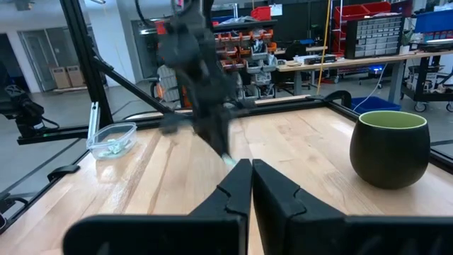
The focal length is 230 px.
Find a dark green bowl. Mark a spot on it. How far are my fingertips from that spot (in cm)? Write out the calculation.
Where the fingertips would meet: pixel (247, 167), depth ≈ 10.9 cm
Dark green bowl: pixel (389, 149), depth ≈ 32.1 cm
Forward = object depth - fingertip depth = 32.1 - 10.9 = 21.2 cm
Right of the fingertips ≈ 22.1 cm
Down from the fingertips ≈ 1.2 cm
Distance = √(forward² + right² + down²) = √(21.2² + 22.1² + 1.2²) = 30.6 cm
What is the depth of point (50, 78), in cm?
477.7
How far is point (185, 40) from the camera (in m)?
0.349
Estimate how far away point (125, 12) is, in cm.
450.2
